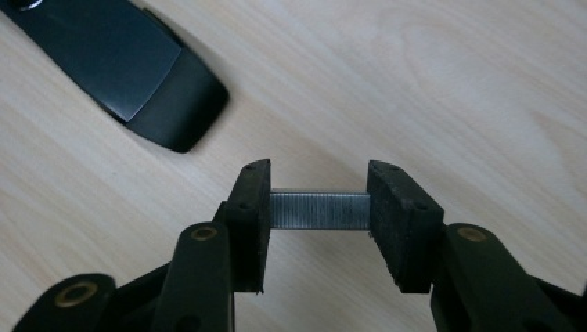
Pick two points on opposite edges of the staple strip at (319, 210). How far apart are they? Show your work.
Actual size ≈ 1.2 cm
Edges: (319, 228), (320, 192)
Size in pixels = √((320 − 319)² + (228 − 192)²) = 36 px
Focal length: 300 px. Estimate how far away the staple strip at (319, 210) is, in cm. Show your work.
Depth = focal length × actual size / size in pixels = 300 × 1.2 / 36 = 10.0 cm
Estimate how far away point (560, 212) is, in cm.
13.2
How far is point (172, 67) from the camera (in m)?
0.134
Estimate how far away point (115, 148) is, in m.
0.154
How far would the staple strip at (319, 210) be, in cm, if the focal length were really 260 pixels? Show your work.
Depth = focal length × actual size / size in pixels = 260 × 1.2 / 36 = 8.7 cm
